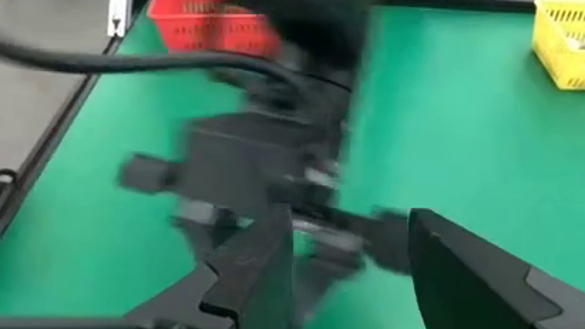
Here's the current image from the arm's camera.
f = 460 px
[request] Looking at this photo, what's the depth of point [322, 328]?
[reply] About 30.6 centimeters
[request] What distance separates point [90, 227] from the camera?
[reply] About 36.3 centimeters
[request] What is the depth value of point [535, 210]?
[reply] About 37.7 centimeters
